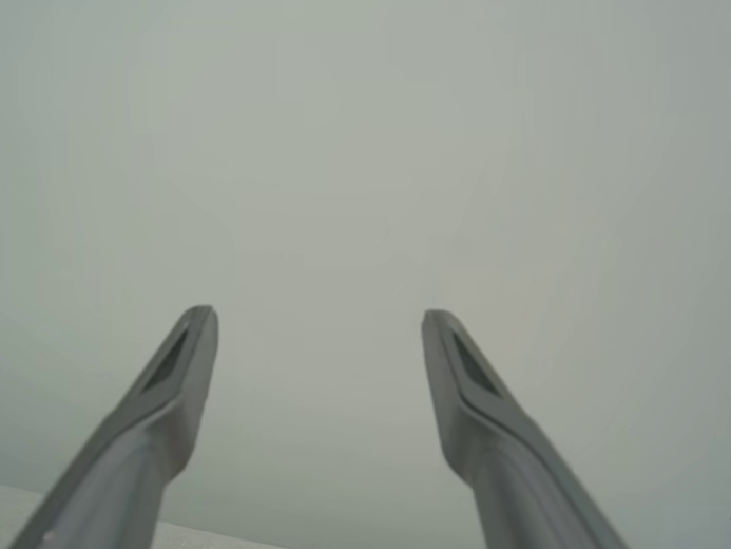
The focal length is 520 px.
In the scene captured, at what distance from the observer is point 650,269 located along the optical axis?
0.520 meters

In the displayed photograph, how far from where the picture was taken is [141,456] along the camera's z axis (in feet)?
0.235

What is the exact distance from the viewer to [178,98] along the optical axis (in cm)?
51.6

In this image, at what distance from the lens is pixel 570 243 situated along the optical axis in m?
0.520

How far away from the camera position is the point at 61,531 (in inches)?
2.26

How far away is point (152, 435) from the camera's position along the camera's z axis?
75 mm

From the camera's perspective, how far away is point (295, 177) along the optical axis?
52.3cm

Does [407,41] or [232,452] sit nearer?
[407,41]

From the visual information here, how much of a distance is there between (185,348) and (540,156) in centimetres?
47.4

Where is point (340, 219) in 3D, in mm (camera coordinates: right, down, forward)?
(-27, -56, 527)

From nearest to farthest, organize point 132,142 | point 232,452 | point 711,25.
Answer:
point 711,25
point 132,142
point 232,452

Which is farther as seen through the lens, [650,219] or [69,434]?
[69,434]

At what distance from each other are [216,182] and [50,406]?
35.8 centimetres

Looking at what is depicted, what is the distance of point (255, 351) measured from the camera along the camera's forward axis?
1.840ft

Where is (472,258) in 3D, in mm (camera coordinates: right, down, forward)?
(102, -16, 529)

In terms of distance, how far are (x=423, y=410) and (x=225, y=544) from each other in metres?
0.242

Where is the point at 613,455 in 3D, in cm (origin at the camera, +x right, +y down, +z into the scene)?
(25.0, 18.4, 55.8)

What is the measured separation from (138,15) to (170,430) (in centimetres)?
55.1

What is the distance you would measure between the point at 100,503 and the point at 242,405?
1.759 ft

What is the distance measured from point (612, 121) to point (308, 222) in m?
0.295

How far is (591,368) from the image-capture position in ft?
1.780

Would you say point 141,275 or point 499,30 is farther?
point 141,275

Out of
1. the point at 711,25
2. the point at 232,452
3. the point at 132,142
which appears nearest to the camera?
the point at 711,25
